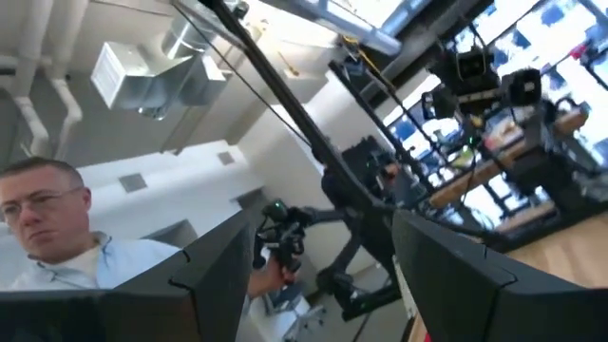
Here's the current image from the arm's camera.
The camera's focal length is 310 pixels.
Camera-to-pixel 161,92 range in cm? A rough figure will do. I'd estimate 253 centimetres.
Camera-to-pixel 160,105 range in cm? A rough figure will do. I'd estimate 264 centimetres.
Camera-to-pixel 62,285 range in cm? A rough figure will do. I'd estimate 56 centimetres.
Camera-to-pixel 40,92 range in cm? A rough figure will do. I'd estimate 235 centimetres.
